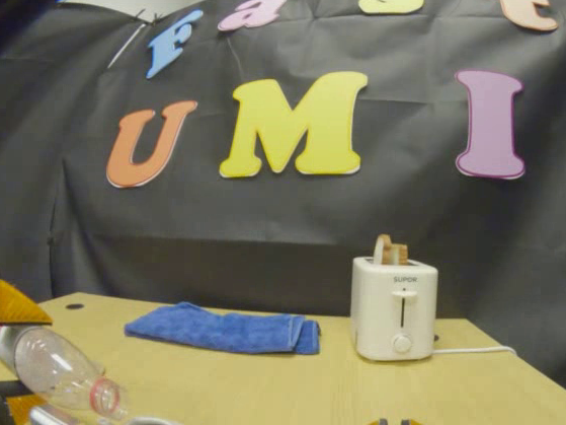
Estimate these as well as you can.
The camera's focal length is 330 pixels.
the folded blue towel at (221, 328) depth (from camera) (mm)	553
distance the folded blue towel at (221, 328) to the wooden table at (517, 424) (mm)	487
the white toaster at (396, 309) range from camera (mm)	429
the surface at (558, 104) distance to camera (mm)	504
camera depth of the surface at (104, 237) (mm)	848
proximity winner the surface at (286, 367) vs the wooden table at (517, 424)	wooden table at (517, 424)
the surface at (175, 129) range from camera (mm)	848
depth of the surface at (355, 80) (mm)	704
